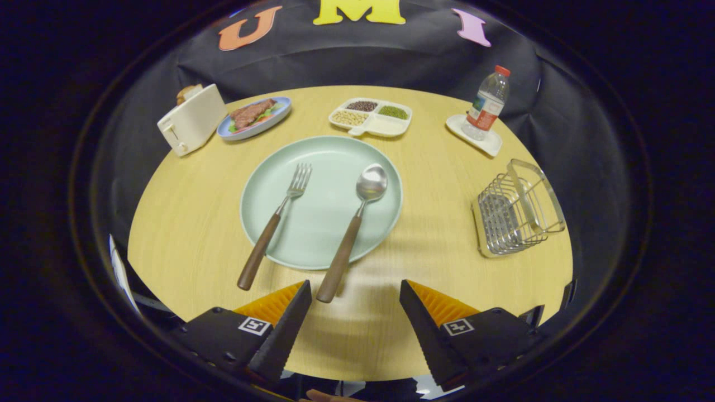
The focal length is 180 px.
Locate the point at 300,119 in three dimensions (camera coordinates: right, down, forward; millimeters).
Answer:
(-143, -222, 350)

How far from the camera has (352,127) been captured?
11.94 inches

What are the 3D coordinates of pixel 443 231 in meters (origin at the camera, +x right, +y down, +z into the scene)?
(0.101, 0.040, 0.209)

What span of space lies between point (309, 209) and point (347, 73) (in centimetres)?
64.8

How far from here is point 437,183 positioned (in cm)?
25.1

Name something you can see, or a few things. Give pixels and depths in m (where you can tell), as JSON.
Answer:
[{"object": "fork", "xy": [276, 215], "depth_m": 0.189}, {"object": "spoon", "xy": [357, 223], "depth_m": 0.194}, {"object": "wire cutlery holder", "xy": [517, 210]}, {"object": "green plate", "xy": [329, 234], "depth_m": 0.201}, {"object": "round wooden table", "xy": [185, 234]}]

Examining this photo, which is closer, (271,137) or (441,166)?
(441,166)

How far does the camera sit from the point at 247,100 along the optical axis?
0.452 metres

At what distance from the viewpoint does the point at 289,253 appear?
18.4 centimetres

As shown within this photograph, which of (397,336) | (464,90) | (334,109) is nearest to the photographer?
(397,336)

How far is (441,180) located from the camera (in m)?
0.254

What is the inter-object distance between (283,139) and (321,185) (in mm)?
168

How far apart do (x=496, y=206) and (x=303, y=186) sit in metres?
0.255

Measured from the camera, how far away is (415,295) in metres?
0.113

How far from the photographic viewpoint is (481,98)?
232 millimetres

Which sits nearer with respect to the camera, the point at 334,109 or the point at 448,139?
the point at 448,139

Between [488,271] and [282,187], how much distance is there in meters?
0.309

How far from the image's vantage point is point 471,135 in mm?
314
